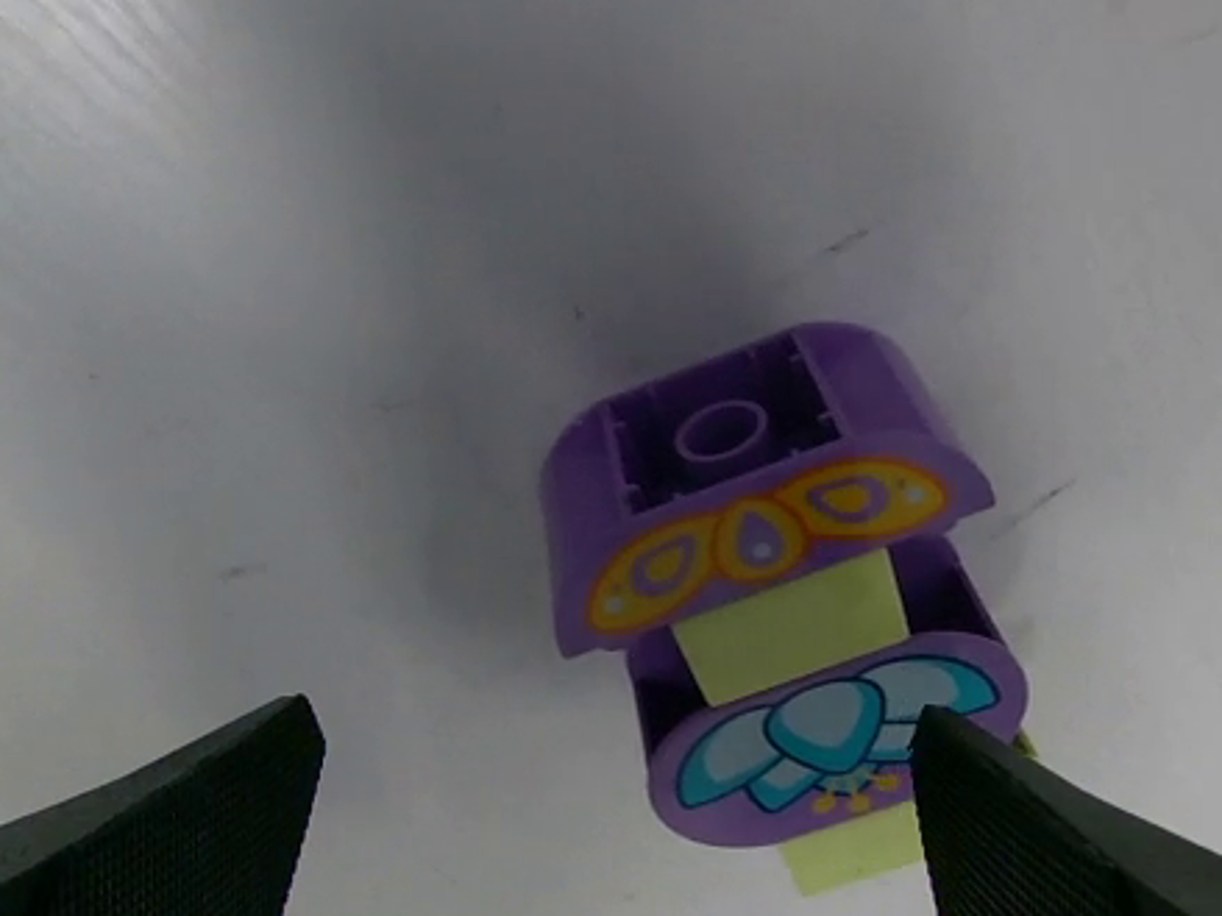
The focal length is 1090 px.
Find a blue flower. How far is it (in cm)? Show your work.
Location: (772, 753)
Endpoints: (680, 793), (980, 673)
Apparent size = √((980 - 680)² + (793 - 673)²) = 323 px
Physical size ≈ 5.1 cm
Distance = focal length · physical size / apparent size = 1090 · 5.1 / 323 = 17.2 cm
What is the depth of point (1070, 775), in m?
0.24
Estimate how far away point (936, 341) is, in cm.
16.4
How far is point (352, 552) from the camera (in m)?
0.17
